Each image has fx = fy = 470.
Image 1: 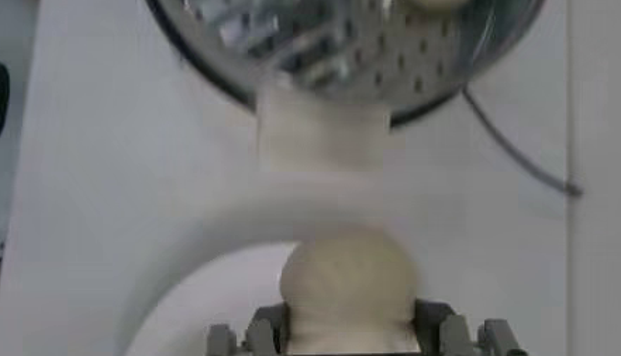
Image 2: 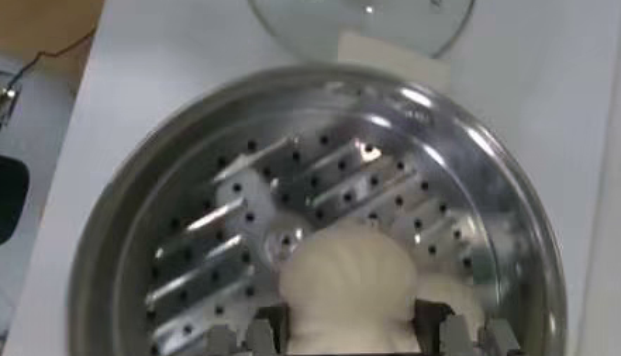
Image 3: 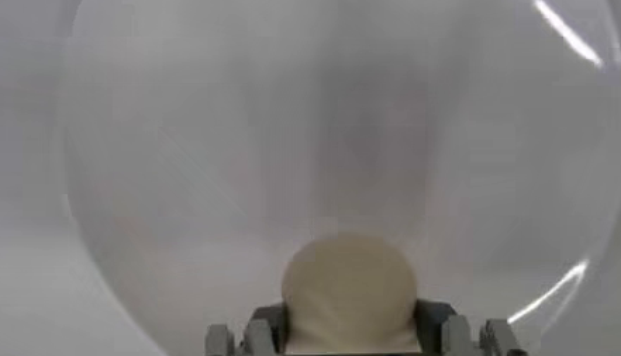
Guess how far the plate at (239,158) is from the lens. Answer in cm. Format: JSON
{"result_cm": 27.7}
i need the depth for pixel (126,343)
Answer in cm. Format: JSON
{"result_cm": 28.0}
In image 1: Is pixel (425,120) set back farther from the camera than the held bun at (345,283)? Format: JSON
{"result": true}
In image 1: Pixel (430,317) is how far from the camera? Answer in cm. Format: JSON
{"result_cm": 20.0}
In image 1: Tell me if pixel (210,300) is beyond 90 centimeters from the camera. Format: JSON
{"result": false}
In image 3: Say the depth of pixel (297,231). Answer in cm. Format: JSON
{"result_cm": 28.1}
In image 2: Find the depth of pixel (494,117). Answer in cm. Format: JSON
{"result_cm": 53.9}
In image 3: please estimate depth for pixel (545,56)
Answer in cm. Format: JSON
{"result_cm": 27.5}
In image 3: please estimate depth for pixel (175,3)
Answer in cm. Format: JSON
{"result_cm": 26.2}
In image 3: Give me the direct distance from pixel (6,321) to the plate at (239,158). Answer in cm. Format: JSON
{"result_cm": 16.8}
